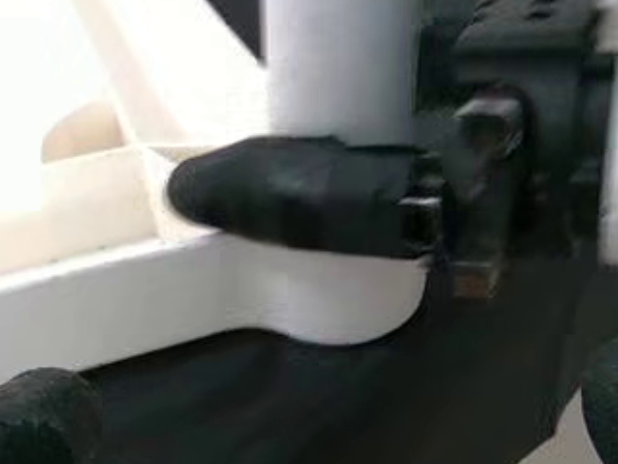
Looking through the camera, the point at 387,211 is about 18.6 centimeters away.
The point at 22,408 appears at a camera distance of 8.2 centimeters.
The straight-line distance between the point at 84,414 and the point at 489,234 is 11.7 centimeters.
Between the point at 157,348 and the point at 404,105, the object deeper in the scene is the point at 157,348.
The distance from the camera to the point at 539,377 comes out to 28.5 centimeters.
